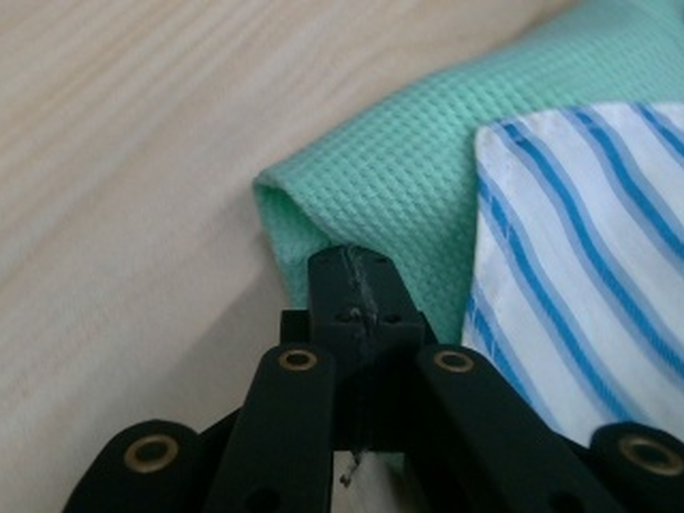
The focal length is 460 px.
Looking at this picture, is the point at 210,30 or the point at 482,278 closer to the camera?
the point at 482,278

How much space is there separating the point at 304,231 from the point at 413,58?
74 mm

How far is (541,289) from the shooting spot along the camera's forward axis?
0.10 meters

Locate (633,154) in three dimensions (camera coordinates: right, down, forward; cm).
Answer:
(6.9, -2.4, 11.5)

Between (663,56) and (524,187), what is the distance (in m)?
0.07

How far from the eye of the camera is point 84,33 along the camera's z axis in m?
0.12

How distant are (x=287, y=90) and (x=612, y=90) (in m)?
0.08

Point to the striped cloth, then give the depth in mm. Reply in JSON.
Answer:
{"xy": [623, 234], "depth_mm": 110}

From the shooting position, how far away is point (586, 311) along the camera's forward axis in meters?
0.10

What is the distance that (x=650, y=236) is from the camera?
0.364ft

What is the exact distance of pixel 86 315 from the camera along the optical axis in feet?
0.34

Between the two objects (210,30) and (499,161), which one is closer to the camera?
(499,161)

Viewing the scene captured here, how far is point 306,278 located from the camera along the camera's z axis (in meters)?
0.10

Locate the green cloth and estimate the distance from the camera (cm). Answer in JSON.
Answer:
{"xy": [409, 161], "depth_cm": 9.6}

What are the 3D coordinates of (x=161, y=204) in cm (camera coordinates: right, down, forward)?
(-4.6, -1.3, 11.3)

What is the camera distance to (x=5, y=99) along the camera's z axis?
0.372 feet

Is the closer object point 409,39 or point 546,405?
point 546,405

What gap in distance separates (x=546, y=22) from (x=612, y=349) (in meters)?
0.11

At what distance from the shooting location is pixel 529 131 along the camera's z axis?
0.347ft
